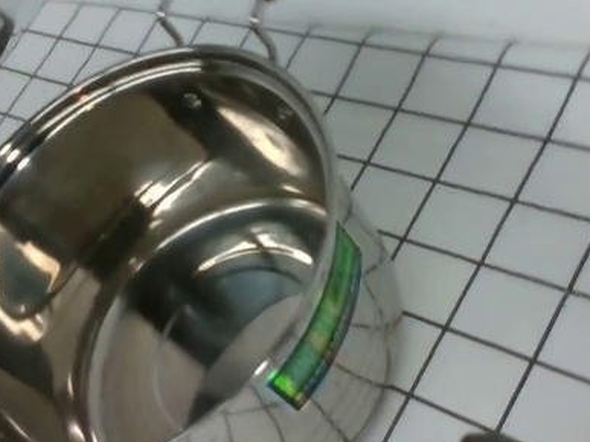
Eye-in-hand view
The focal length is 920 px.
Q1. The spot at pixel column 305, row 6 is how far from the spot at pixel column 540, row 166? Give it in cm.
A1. The vector from the spot at pixel column 540, row 166 to the spot at pixel column 305, row 6 has a length of 19.8 cm.

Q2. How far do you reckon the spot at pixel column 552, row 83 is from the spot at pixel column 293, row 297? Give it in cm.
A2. Between the spot at pixel column 552, row 83 and the spot at pixel column 293, row 297, the distance is 19.0 cm.

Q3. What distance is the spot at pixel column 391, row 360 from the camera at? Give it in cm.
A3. In camera coordinates, the spot at pixel column 391, row 360 has a depth of 47.4 cm.

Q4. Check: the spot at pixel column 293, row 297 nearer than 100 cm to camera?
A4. Yep.

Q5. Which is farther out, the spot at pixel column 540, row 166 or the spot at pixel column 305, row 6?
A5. Depth comparison of the spot at pixel column 540, row 166 and the spot at pixel column 305, row 6: the farther is the spot at pixel column 305, row 6.

